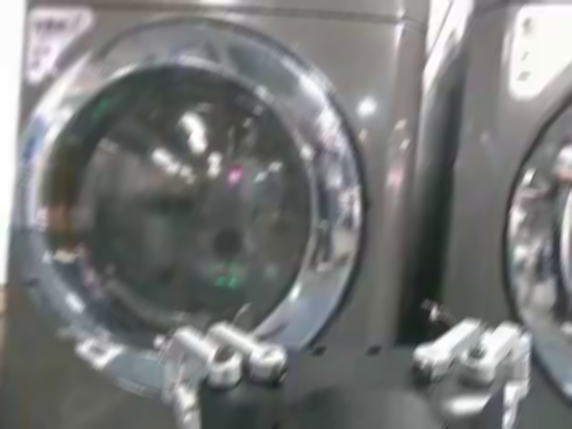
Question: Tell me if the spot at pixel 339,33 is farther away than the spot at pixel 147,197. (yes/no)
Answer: No.

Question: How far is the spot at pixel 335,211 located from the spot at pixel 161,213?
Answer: 0.290 meters.

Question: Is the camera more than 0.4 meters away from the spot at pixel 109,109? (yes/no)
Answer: Yes.

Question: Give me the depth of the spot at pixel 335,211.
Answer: 0.567 meters.

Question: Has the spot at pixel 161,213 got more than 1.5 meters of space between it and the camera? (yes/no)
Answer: No.

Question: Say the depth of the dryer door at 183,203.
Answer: 0.635 meters.

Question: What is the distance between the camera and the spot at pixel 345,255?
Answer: 0.568 meters.

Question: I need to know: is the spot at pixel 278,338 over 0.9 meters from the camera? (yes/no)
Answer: No.

